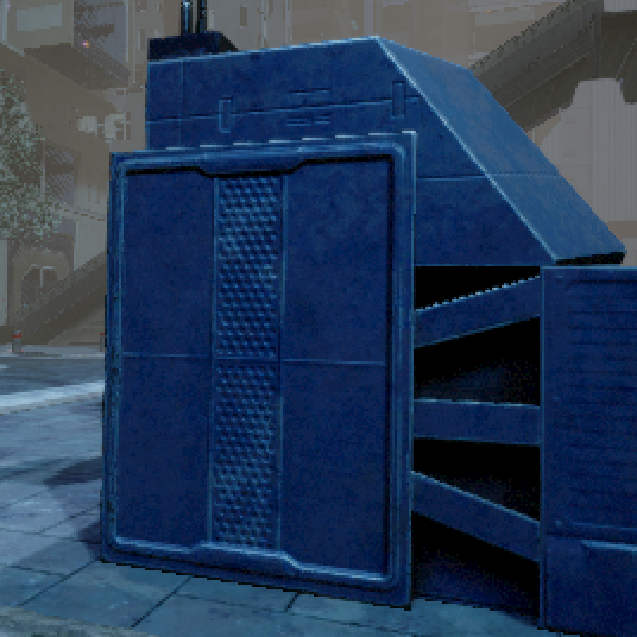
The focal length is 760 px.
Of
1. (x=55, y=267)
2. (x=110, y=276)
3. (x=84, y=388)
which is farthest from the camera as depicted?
(x=55, y=267)

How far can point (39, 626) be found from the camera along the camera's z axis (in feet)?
7.37

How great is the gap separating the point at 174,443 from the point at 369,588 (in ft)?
2.83

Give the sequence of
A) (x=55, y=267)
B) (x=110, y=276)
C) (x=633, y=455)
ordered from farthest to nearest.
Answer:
(x=55, y=267) > (x=110, y=276) > (x=633, y=455)

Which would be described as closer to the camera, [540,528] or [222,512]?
[540,528]

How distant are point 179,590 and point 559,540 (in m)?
1.28

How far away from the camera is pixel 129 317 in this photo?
2.94 metres

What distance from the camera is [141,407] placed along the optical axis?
2922mm

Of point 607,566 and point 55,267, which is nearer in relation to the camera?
point 607,566

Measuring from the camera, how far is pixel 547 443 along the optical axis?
2.65 m

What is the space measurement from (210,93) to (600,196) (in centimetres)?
8703

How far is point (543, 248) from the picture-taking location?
2659 millimetres

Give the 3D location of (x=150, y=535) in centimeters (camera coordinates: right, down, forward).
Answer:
(-66, 84, 291)

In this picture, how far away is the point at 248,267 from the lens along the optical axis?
2.84 meters

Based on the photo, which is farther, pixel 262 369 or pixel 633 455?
pixel 262 369

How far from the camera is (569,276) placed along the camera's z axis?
8.67 ft

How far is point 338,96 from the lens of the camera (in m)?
2.79

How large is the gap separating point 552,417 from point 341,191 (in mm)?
1026

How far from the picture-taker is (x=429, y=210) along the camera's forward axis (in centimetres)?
273

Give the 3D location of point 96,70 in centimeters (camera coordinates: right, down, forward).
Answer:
(-995, -1107, 3234)

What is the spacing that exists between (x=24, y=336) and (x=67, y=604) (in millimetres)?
24737

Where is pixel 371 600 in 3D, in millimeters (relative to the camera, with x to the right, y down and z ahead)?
(160, 974, 2745)

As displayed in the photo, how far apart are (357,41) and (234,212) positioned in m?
0.75
